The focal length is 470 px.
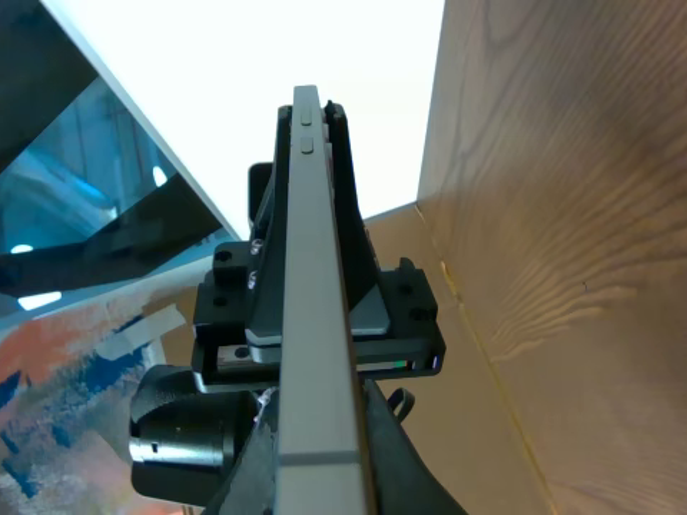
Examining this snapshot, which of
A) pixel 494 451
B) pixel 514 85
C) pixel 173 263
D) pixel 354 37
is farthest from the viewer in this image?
pixel 173 263

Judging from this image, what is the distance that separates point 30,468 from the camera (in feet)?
2.724

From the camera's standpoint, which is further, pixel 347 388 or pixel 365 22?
pixel 365 22

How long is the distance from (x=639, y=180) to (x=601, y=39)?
3.73 inches

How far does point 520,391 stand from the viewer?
728 millimetres

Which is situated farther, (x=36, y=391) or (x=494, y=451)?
(x=36, y=391)

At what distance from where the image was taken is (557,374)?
56.3cm

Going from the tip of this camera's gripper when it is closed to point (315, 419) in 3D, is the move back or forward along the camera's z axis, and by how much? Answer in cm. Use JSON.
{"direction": "back", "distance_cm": 2.8}

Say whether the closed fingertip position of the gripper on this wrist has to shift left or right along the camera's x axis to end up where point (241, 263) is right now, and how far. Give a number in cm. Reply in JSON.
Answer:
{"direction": "left", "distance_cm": 3.6}

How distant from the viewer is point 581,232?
0.408m

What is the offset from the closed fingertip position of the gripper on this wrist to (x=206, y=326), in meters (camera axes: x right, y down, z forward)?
(-0.047, -0.007, 0.083)

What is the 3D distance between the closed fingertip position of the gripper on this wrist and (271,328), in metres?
0.067

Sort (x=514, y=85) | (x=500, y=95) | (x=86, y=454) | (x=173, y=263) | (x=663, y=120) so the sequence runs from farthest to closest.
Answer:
(x=173, y=263)
(x=86, y=454)
(x=500, y=95)
(x=514, y=85)
(x=663, y=120)

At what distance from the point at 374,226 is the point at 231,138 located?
1.394 feet

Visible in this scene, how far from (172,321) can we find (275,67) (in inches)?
24.11

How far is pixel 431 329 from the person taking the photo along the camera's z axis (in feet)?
0.579

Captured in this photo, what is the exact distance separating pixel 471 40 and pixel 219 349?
0.435 metres

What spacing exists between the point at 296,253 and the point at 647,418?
43.2cm

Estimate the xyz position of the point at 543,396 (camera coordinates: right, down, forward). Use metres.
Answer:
(0.265, 0.186, 0.638)

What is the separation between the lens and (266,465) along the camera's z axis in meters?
0.066

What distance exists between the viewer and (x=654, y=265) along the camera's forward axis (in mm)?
333

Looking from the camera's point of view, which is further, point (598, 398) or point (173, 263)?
point (173, 263)

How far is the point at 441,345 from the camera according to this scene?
0.179 meters

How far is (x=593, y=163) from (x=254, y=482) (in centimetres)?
37.2

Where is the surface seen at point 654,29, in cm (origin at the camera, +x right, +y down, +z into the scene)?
(17.1, -12.6, 26.5)

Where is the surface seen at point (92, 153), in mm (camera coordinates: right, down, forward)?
(-398, -165, 707)

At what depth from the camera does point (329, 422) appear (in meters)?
0.066
